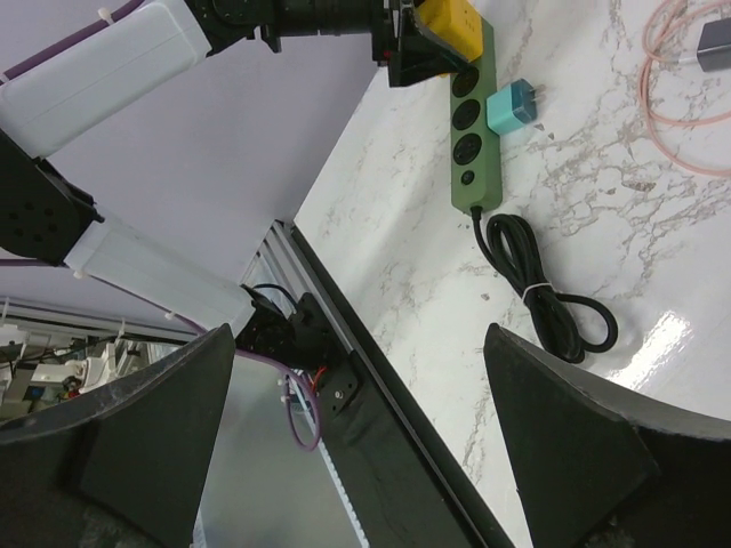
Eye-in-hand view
Work out how far the spot at pixel (160, 353) is from the camera's viewpoint.

45.1 inches or so.

Give me the range from the camera to the spot at pixel (224, 202).

Roughly 31.0 inches.

the depth at the spot at pixel (344, 196)?

Approximately 27.4 inches.

